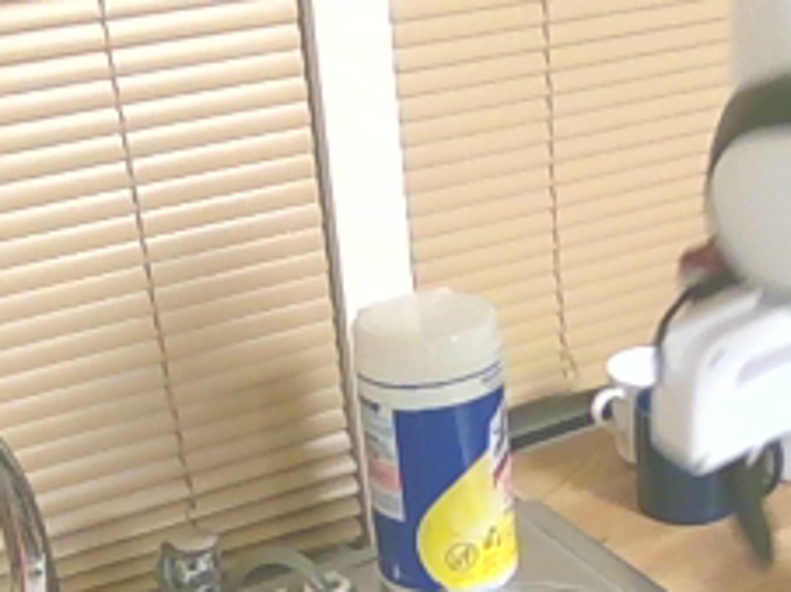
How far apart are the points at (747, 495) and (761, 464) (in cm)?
2.7
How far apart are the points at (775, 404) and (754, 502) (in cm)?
6.7
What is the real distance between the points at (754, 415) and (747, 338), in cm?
4.6
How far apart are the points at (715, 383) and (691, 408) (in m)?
0.017
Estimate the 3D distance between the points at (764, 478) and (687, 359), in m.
0.100
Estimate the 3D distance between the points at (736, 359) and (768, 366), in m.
0.023
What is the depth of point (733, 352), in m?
0.678
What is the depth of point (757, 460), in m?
0.730
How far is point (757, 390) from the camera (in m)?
0.698
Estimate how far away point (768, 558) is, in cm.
77.3
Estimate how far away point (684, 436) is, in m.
0.697
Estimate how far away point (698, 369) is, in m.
0.673
